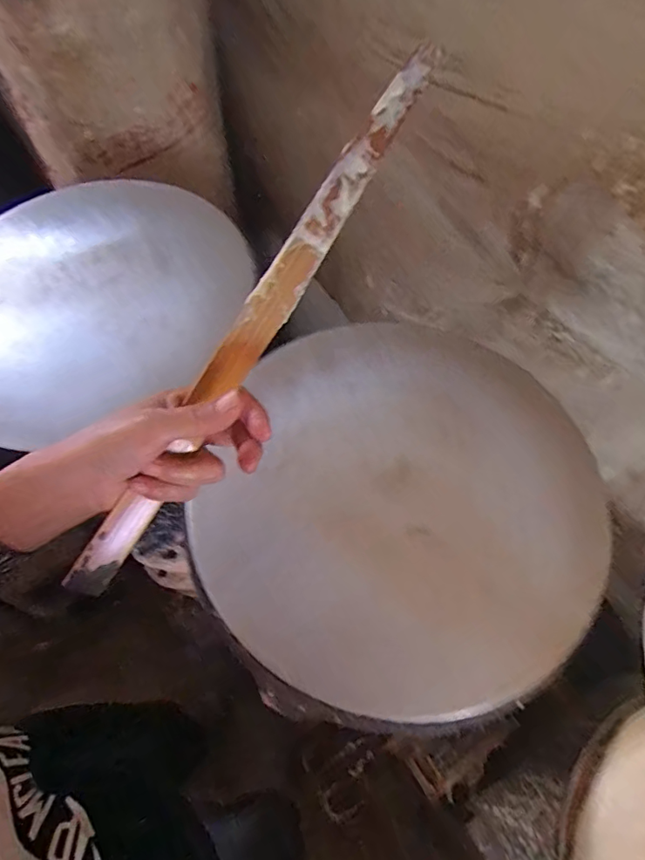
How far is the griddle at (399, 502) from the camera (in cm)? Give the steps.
Edge pixels: (187, 526), (611, 526)
Actual size ~ 41.5 cm
Size in the image = 611 - 187 = 424 px
Focal length ~ 500 px
Depth = focal length * actual size / size in the image = 500 * 41.5 / 424 = 48.9 cm
